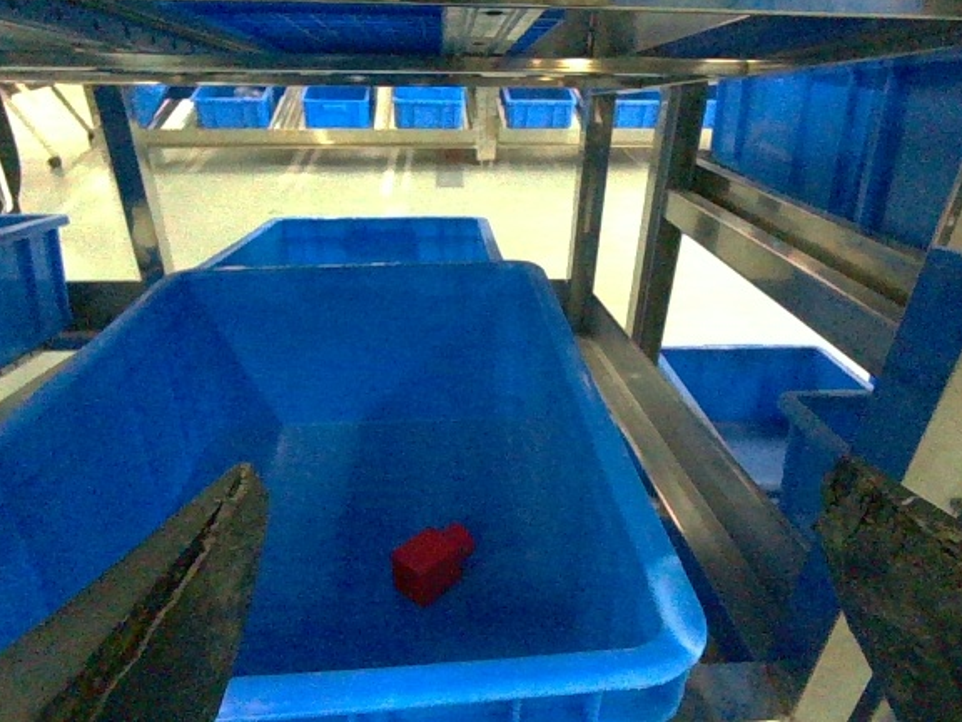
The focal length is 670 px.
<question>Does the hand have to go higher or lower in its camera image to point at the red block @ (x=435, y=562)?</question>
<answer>down</answer>
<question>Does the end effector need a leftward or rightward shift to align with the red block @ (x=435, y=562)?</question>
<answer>left</answer>
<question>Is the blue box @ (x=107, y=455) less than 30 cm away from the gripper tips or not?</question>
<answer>no</answer>
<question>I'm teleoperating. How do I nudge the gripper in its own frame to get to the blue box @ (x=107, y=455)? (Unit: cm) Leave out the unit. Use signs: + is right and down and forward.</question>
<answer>-26.2, 22.1, 26.7</answer>
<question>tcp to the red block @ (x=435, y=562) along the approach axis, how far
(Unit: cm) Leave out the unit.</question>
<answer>24.1</answer>
